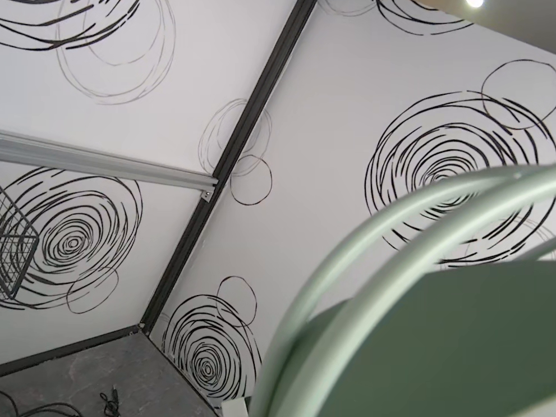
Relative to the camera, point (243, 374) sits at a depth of 0.901 m.
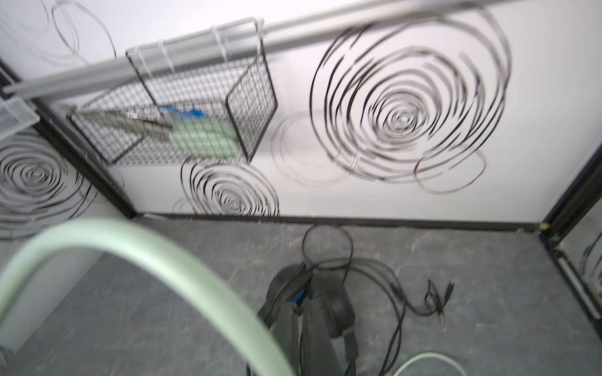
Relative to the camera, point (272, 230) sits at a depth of 0.599 m.
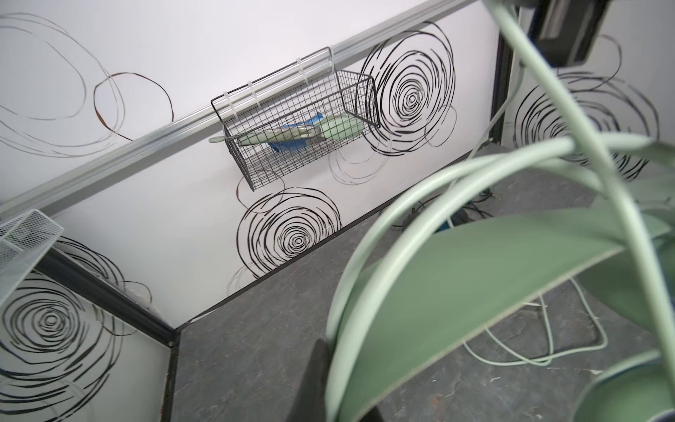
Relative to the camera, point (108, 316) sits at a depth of 0.548 m.
